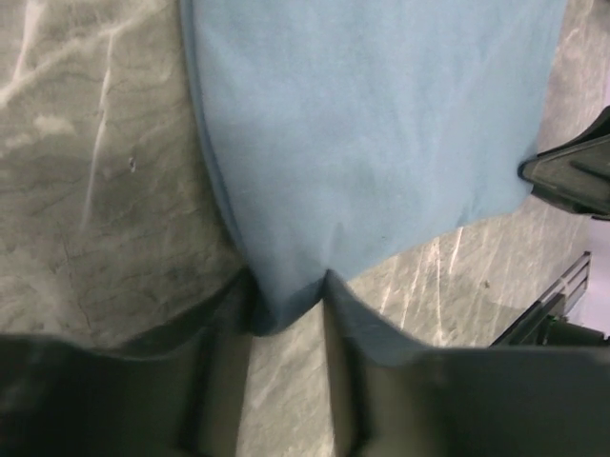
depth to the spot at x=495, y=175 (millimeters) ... 275
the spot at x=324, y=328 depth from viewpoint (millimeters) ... 186
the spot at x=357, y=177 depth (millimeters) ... 172
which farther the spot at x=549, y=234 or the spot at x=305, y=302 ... spot at x=549, y=234
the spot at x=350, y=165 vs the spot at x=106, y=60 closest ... spot at x=106, y=60
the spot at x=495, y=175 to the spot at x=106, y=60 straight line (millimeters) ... 260
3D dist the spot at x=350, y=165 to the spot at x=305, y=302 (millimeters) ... 64
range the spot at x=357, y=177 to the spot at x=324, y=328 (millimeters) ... 76
